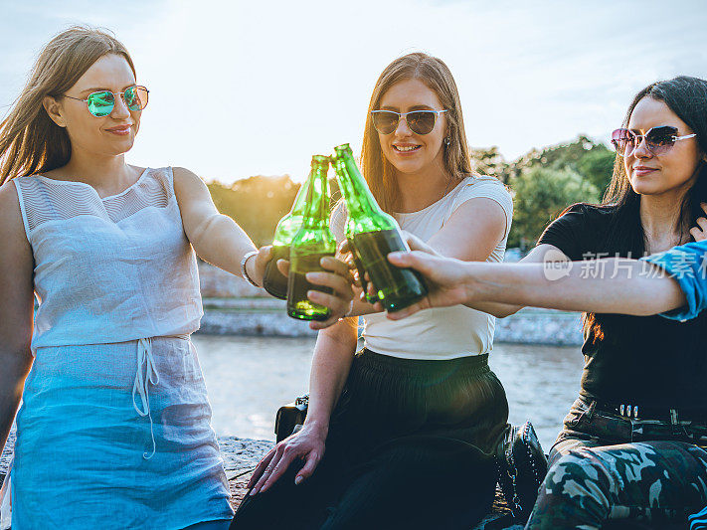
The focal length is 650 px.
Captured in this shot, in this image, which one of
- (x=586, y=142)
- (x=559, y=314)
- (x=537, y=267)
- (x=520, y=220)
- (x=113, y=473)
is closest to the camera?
(x=537, y=267)

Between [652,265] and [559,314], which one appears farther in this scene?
[559,314]

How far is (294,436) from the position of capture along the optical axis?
2.54 m

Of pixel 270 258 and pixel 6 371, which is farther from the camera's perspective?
pixel 6 371

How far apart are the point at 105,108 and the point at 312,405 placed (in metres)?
1.39

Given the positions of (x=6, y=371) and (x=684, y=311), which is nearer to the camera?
(x=684, y=311)

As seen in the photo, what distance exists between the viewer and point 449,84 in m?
2.79

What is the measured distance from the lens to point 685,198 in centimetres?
261

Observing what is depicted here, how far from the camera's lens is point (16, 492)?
226cm

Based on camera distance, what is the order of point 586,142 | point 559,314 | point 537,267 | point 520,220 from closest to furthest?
point 537,267, point 559,314, point 520,220, point 586,142

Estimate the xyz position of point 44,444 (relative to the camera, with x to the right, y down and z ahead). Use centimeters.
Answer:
(-105, 61, 223)

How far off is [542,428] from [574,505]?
832 centimetres

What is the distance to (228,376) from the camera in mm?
15967

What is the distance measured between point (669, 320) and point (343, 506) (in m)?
1.36

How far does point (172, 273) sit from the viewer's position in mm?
2488

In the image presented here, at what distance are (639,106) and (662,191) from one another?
355 millimetres

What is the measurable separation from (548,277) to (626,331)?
0.99m

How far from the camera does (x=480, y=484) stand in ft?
7.76

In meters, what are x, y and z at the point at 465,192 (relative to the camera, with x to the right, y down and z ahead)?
(0.46, -0.30, 2.67)

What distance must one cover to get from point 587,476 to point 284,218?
109 cm

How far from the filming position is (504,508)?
8.61 ft

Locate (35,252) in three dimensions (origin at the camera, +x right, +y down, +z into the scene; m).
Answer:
(-1.16, -0.05, 2.40)

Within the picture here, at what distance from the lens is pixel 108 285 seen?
7.71ft
